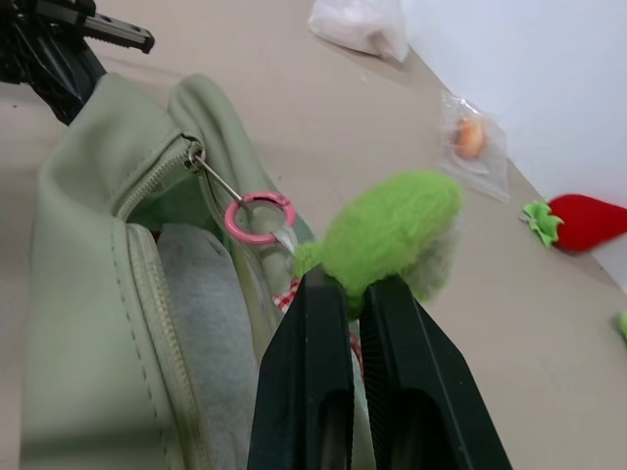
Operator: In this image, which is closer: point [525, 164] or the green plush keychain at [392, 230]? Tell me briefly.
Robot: The green plush keychain at [392, 230].
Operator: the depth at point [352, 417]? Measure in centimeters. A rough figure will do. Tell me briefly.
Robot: 6 cm.
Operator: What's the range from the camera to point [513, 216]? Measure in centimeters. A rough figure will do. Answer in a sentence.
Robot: It's roughly 53 cm from the lens.
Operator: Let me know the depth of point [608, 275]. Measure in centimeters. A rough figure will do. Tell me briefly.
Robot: 55 cm.
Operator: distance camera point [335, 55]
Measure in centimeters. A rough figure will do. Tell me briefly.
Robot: Approximately 61 cm.
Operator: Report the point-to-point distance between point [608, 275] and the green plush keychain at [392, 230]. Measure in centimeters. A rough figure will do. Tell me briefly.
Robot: Straight line: 63 cm.
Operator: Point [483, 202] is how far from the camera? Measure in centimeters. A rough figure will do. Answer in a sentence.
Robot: Point [483, 202] sits about 52 cm away.
